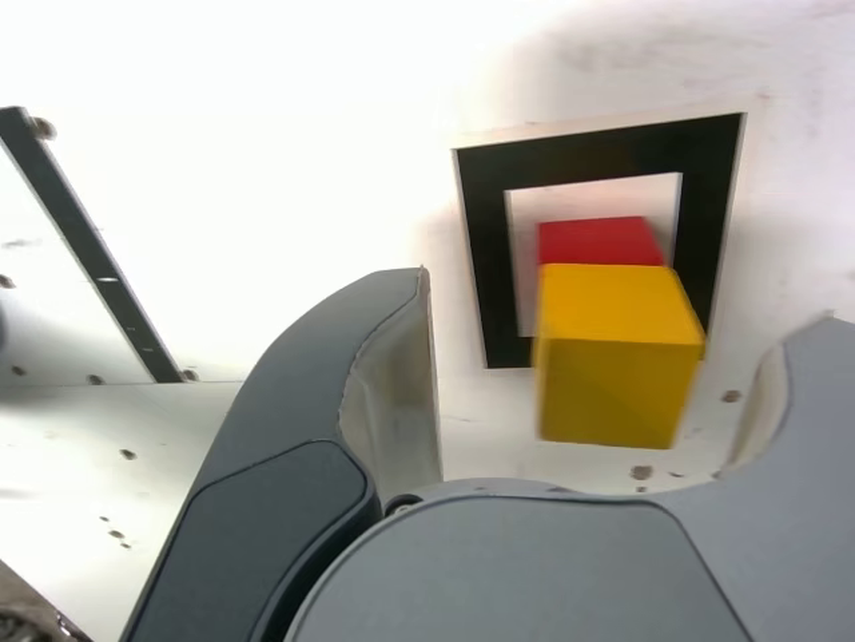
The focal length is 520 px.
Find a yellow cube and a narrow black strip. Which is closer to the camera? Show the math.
Yellow cube: at (619, 344), depth ~ 13.5 cm
Narrow black strip: at (28, 153), depth ~ 22.2 cm
Depths: 13.5 < 22.2
Answer: yellow cube
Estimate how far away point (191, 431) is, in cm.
31.8
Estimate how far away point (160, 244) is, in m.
0.24
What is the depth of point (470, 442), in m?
0.28
